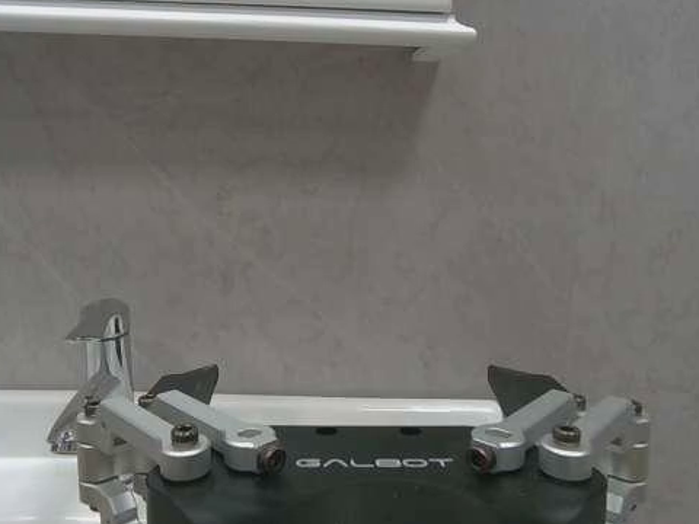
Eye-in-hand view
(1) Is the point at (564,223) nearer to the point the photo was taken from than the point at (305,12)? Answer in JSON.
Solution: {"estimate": false}
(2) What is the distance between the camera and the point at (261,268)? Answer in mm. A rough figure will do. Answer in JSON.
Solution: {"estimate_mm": 604}
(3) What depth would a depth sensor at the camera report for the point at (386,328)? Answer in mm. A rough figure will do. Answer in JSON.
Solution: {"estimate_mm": 630}
